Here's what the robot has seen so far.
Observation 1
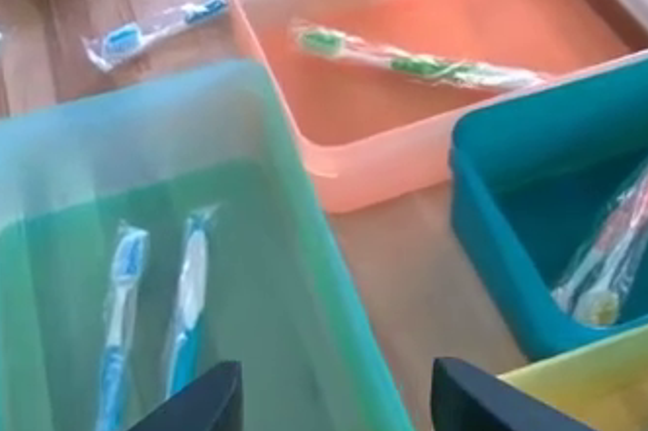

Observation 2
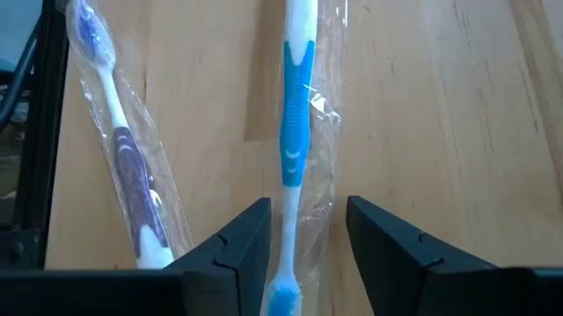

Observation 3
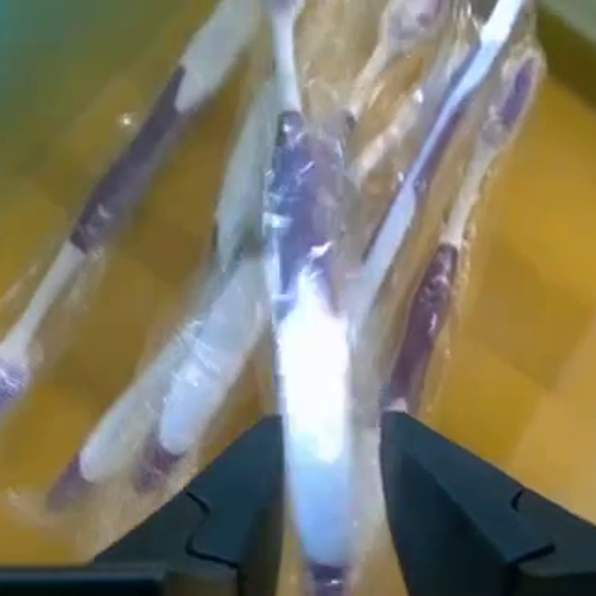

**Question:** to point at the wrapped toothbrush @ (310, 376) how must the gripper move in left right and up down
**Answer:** 0.6 centimetres left, 0.5 centimetres up.

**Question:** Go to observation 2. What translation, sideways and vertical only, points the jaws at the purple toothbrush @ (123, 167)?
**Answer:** 7.8 centimetres left, 1.1 centimetres up.

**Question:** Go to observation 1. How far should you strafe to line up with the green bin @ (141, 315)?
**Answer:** 8.9 centimetres left.

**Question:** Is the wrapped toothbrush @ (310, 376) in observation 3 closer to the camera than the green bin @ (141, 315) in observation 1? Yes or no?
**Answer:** Yes.

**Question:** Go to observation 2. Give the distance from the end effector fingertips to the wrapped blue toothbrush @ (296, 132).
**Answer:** 3.0 centimetres.

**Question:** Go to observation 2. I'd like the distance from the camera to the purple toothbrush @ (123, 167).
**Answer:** 11.7 centimetres.

